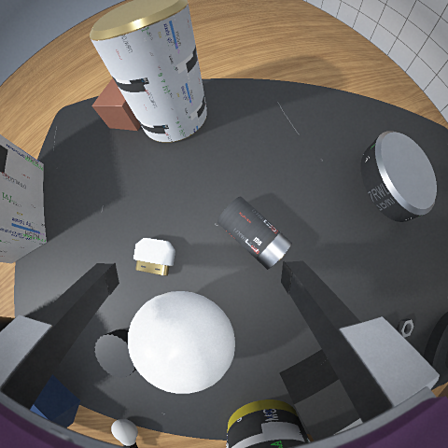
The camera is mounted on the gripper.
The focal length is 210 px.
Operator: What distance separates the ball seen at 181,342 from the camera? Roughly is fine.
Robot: Approximately 9 cm.
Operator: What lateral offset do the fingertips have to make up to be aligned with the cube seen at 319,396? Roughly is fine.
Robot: 7 cm to the right or so.
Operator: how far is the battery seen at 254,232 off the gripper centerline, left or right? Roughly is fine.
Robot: 4 cm to the right, approximately.
